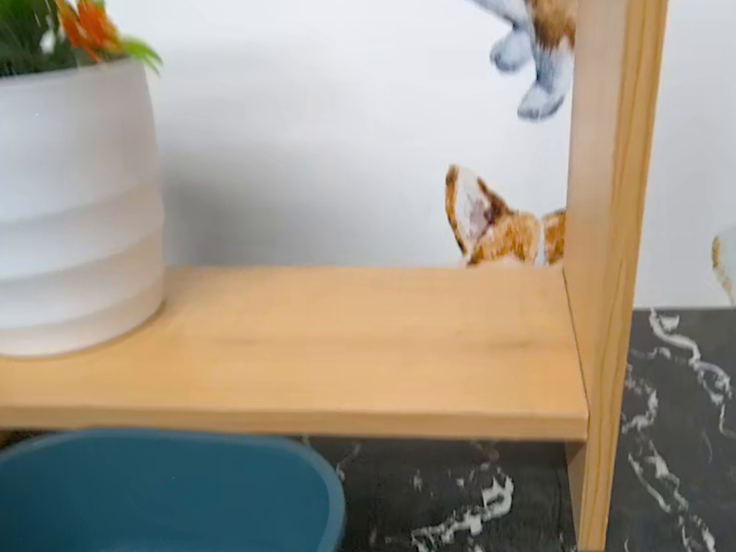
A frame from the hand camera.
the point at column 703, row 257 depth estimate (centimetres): 48
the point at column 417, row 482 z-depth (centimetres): 33
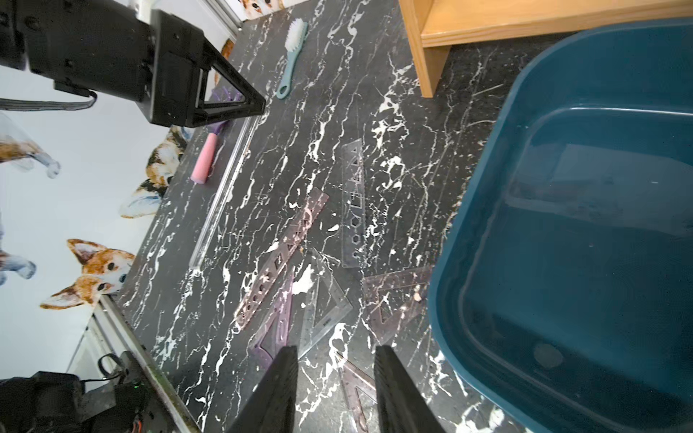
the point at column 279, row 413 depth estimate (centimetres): 7
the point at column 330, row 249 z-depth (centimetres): 30
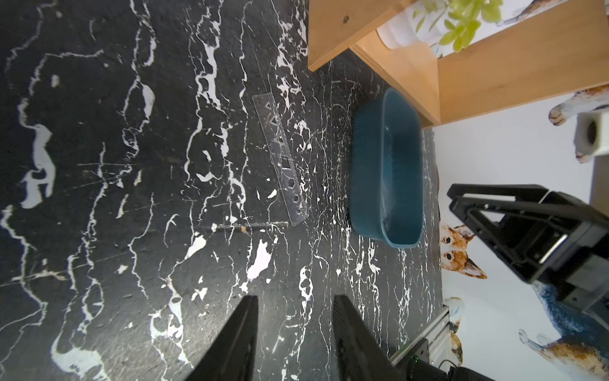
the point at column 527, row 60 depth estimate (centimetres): 38
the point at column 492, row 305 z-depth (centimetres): 60
